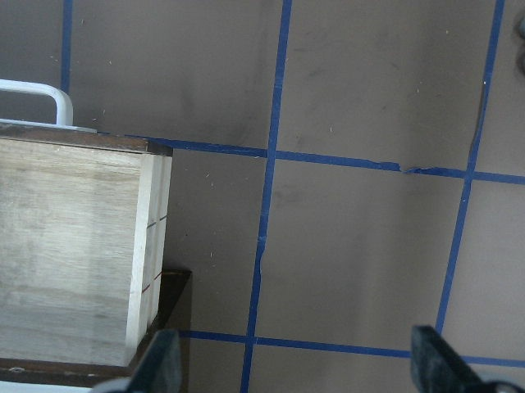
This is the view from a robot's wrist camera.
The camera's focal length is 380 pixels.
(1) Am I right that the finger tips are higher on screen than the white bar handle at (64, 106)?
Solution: No.
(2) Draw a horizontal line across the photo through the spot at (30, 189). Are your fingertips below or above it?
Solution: In the photo, the fingertips are below the spot at (30, 189).
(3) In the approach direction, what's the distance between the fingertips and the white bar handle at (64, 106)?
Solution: It's 14.6 centimetres.
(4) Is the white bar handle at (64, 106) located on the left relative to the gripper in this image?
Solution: Yes
